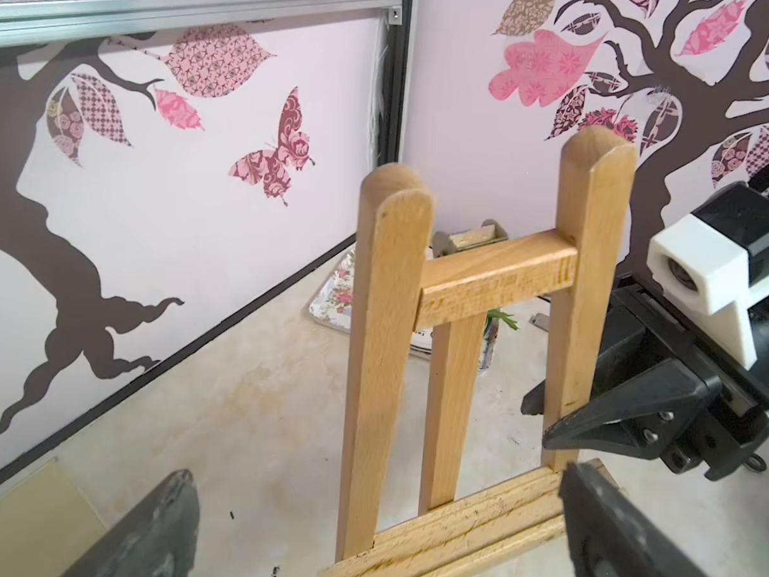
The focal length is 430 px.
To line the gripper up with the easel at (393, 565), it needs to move 0.010 m to the right.
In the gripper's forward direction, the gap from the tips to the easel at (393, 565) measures 0.075 m.
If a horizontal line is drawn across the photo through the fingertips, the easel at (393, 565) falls below it.
